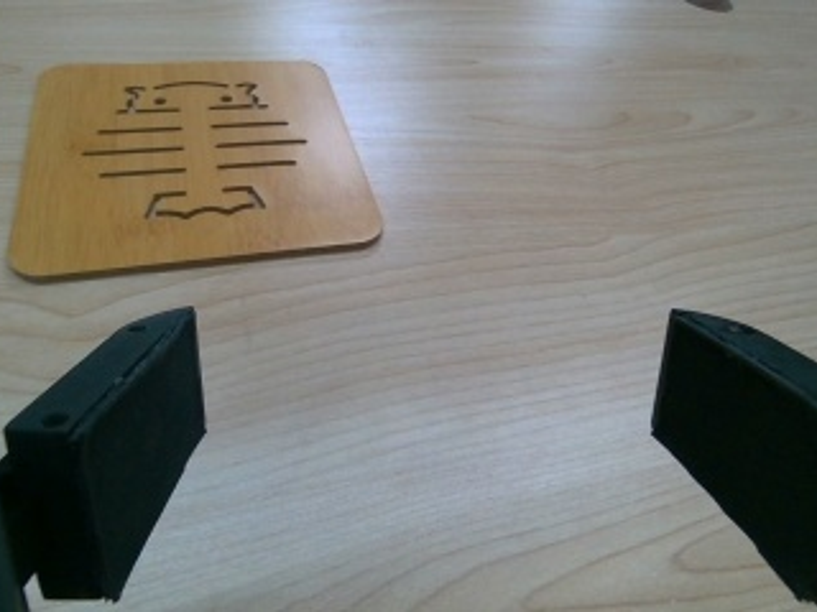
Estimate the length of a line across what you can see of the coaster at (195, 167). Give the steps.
Actual span ≈ 13.7 cm
Edge pixels: (24, 174), (350, 147)
Span in pixels = sqrt((350 - 24)^2 + (174 - 147)^2) = 327 px
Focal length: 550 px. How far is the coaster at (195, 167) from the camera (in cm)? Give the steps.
Depth = focal length * actual span / span in pixels = 550 * 13.7 / 327 = 23.0 cm
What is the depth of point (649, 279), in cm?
23.6
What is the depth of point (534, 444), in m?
0.18
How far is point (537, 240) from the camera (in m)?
0.24
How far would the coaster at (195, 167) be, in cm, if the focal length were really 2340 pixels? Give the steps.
Depth = focal length * actual span / span in pixels = 2340 * 13.7 / 327 = 98.0 cm
